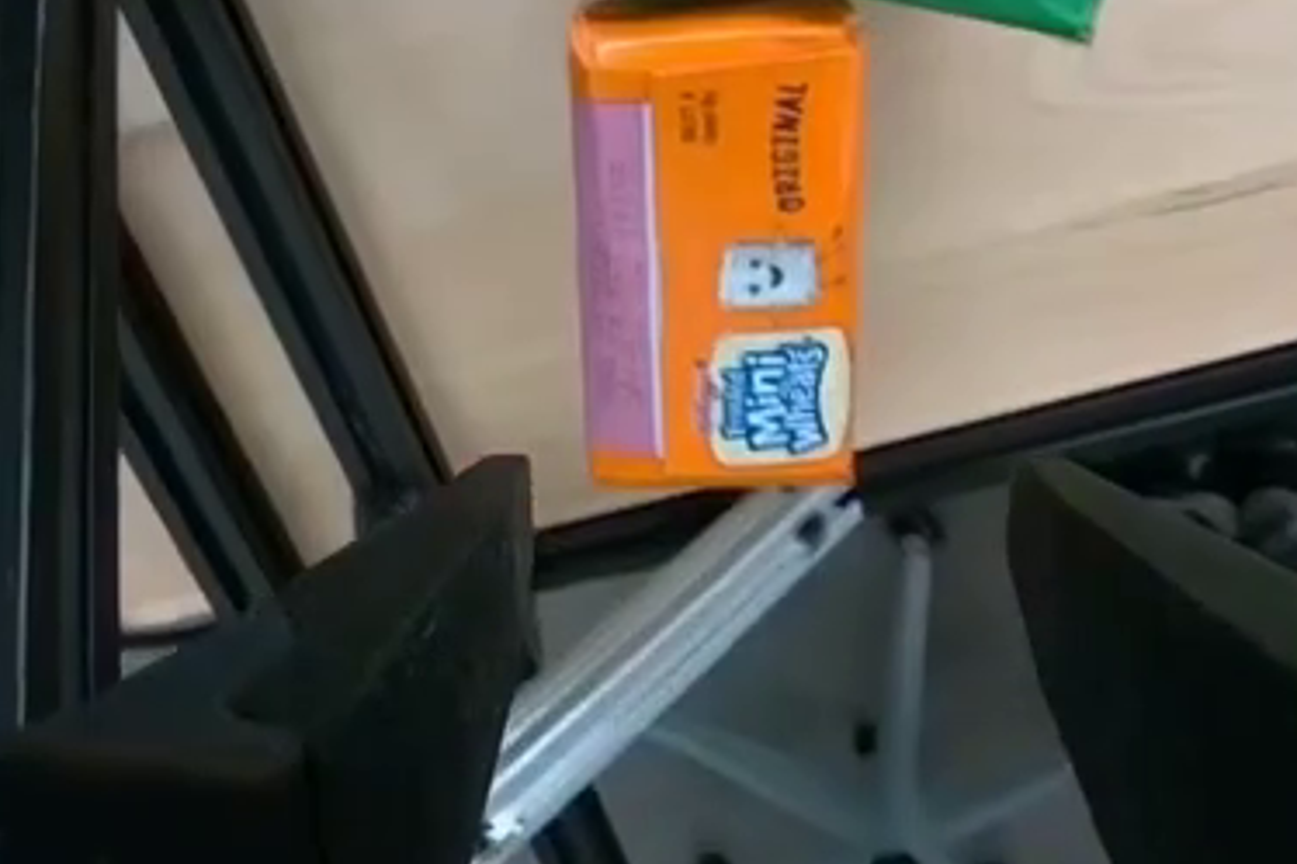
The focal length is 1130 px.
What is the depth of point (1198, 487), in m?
0.330
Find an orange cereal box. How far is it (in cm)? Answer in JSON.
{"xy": [712, 60], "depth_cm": 14.8}
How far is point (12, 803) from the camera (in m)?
0.035
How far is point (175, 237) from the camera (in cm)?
29.0
